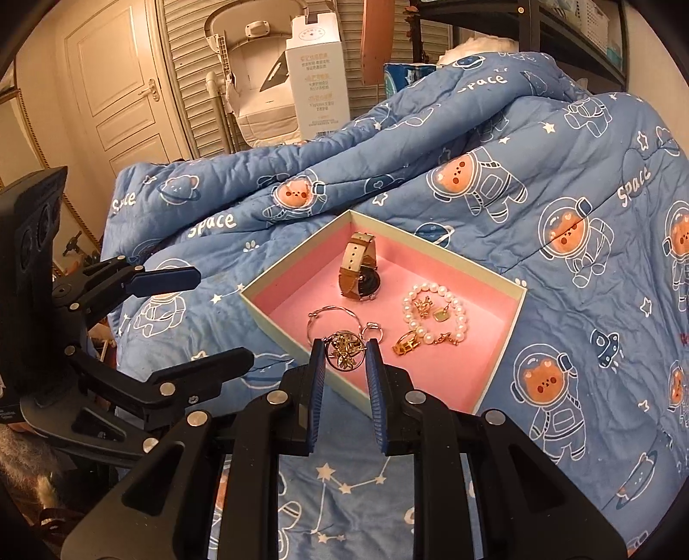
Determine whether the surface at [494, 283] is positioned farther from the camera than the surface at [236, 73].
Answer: No
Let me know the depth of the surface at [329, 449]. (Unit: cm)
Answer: Approx. 16.4 centimeters
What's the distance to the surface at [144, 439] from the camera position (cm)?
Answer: Approx. 6.3 centimeters
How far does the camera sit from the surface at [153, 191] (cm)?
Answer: Approx. 27.2 centimeters
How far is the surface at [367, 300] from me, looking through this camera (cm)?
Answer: Approx. 25.7 centimeters
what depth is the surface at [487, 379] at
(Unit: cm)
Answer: Approx. 15.0 centimeters
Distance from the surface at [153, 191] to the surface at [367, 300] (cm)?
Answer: Approx. 30.8 centimeters
